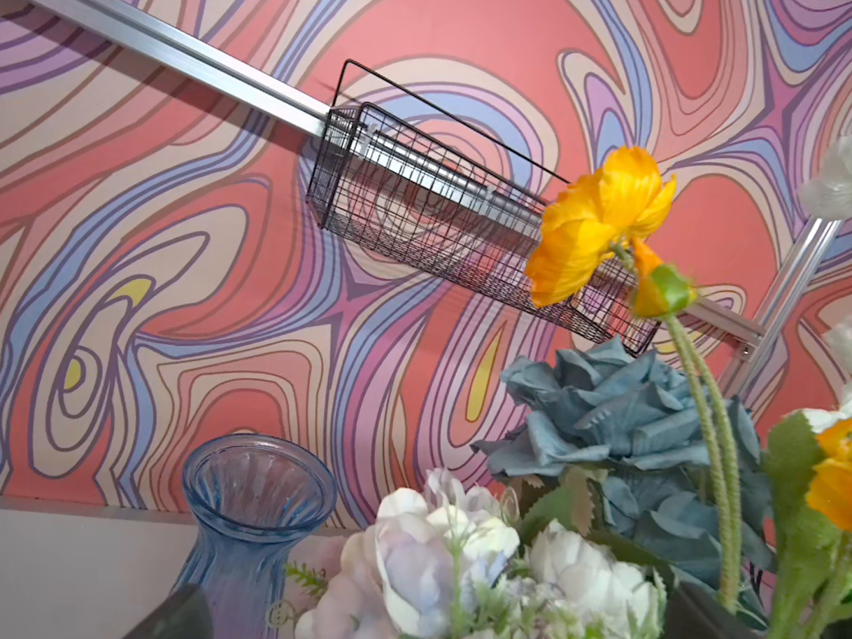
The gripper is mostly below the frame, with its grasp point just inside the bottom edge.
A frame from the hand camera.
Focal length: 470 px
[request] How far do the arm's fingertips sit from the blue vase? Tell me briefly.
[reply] roughly 29.5 cm
